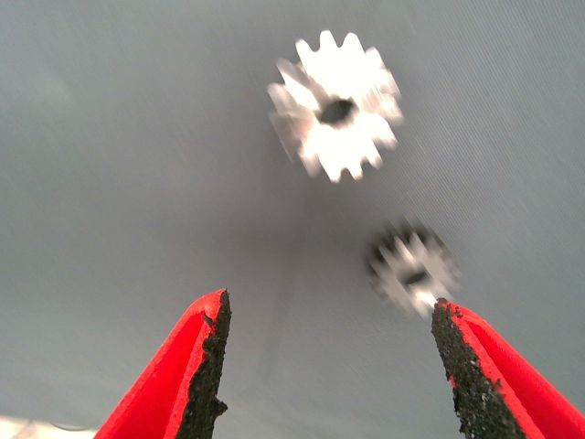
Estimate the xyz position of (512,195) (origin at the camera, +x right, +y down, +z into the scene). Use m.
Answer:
(0.112, -0.015, 0.186)

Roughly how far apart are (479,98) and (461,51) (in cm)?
2.3

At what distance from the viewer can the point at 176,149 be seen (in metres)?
0.17

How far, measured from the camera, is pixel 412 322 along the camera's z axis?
223 millimetres

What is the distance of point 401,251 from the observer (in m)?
0.17

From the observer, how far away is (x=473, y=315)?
0.09 m

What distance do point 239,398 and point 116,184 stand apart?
168mm

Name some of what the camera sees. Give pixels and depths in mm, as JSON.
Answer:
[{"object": "larger gear", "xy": [414, 268], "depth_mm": 178}]

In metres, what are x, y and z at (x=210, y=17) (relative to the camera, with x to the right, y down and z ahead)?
(-0.037, -0.088, 0.150)

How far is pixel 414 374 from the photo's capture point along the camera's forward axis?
242mm

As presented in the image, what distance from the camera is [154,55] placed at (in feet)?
0.51

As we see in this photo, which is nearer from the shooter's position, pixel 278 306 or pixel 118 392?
pixel 278 306

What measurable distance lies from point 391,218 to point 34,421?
0.29m

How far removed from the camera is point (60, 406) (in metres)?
0.26

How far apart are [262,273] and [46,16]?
156mm

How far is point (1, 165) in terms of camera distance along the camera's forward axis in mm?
178

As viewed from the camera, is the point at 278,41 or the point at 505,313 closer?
the point at 278,41
